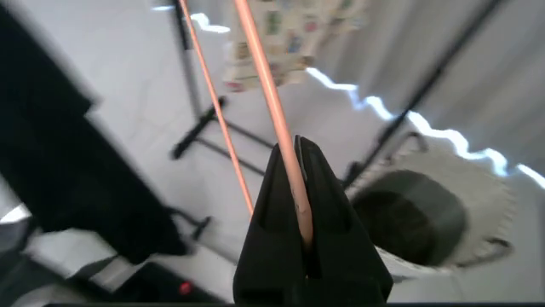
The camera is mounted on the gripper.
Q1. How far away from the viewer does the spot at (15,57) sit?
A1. 1.1 feet or so.

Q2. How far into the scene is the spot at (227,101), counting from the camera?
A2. 4.5 feet from the camera.

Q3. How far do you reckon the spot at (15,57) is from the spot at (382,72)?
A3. Around 4.3 feet.

